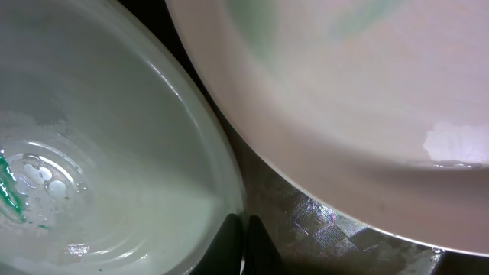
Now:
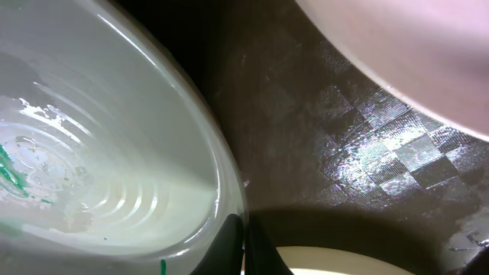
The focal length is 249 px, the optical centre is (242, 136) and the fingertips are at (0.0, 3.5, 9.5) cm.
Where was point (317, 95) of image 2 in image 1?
[269, 181]
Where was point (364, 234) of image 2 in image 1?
out of view
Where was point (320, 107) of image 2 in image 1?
[273, 189]
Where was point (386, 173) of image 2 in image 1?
[330, 239]
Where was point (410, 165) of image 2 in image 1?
[348, 233]
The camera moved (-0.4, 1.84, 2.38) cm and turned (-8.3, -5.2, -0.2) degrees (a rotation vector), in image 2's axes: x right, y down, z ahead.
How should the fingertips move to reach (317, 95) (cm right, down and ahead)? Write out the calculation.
Match in image 1: (269, 181)
Lens distortion: small
Corrected for the turn = (269, 181) rotated by (8.3, 5.2, 0.2) degrees = (291, 145)
Parallax in y = 145 − 95 = 50 px
Pixels from centre = 145 − 136 = 9 px
Depth = (focal length × move down − pixels from centre × move ahead) / parallax = (249 × 1.84 − 9 × 2.38) / 50 = (458.16 − 21.42) / 50 = 436.74 / 50 = 8.7 cm
Right of the camera = (x − centre x) × depth / focal length = (317 − 242) × 8.7 / 249 = 2.6 cm
Down from the camera = (y − centre y) × depth / focal length = (95 − 136) × 8.7 / 249 = -1.4 cm
From the fingertips = (right, down, depth) − fingertips = (2.6, -1.4, 8.7) − (0.0, 3.5, 9.5) = (2.6, -4.9, -0.8) cm
Between the fingers? no
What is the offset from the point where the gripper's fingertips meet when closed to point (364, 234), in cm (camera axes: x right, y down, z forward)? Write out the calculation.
Match in image 1: out of view, so can't triangulate
Depth by eye ≈ 12.3 cm
Right of the camera = (x − centre x) × depth / focal length = (364 − 242) × 12.3 / 249 = 6.0 cm
Down from the camera = (y − centre y) × depth / focal length = (234 − 136) × 12.3 / 249 = 4.8 cm
From the fingertips = (right, down, depth) − fingertips = (6.0, 4.8, 12.3) − (0.0, 3.5, 9.5) = (6.0, 1.3, 2.8) cm
Between the fingers? no
